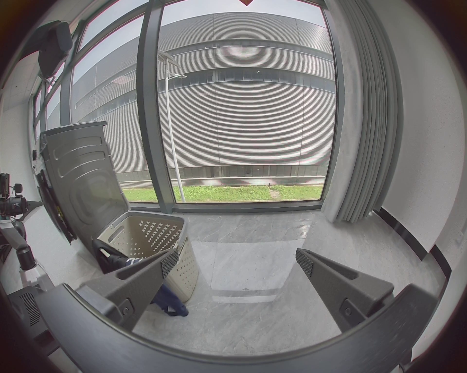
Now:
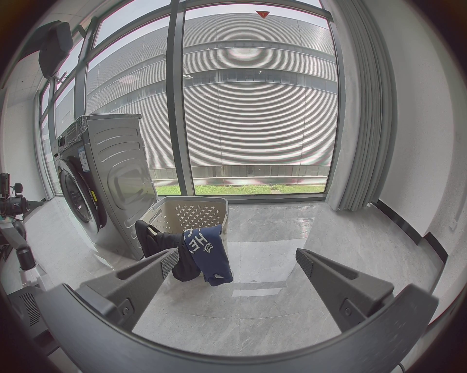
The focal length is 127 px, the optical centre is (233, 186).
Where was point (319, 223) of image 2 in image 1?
[312, 238]
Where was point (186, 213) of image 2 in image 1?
[151, 230]
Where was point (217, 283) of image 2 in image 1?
[171, 315]
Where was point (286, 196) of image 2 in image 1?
[276, 205]
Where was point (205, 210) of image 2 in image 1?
[167, 229]
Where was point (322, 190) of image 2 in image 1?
[318, 196]
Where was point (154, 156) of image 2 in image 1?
[132, 161]
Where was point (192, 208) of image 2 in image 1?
[154, 226]
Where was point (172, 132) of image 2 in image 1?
[144, 137]
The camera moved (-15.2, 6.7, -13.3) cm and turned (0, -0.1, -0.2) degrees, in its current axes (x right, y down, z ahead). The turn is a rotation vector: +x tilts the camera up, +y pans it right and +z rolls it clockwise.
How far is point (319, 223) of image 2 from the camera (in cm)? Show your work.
In image 1: (312, 238)
Lens distortion: too large to triangulate
Depth by eye ≈ 89.1 cm
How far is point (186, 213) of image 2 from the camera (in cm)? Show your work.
In image 1: (151, 230)
Lens distortion: too large to triangulate
Depth by eye ≈ 69.0 cm
